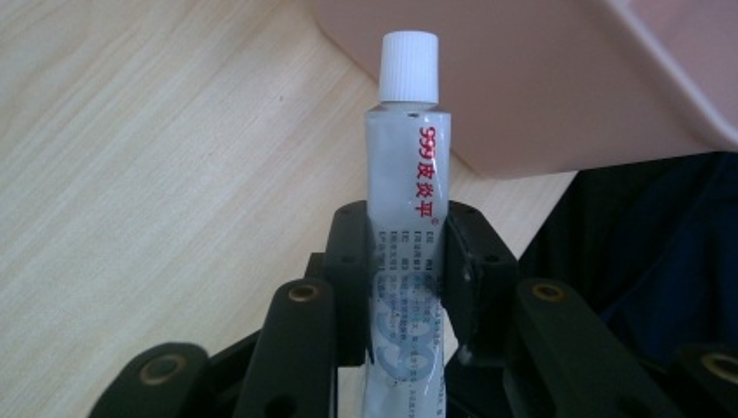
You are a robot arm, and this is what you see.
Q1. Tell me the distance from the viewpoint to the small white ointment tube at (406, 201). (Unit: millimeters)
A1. Roughly 92 mm.

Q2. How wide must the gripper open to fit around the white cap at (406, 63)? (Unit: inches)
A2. roughly 0.5 in

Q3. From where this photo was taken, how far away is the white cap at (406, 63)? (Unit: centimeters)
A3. About 8.8 cm from the camera.

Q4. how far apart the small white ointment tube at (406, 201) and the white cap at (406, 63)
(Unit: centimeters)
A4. About 3.2 cm, straight-line.

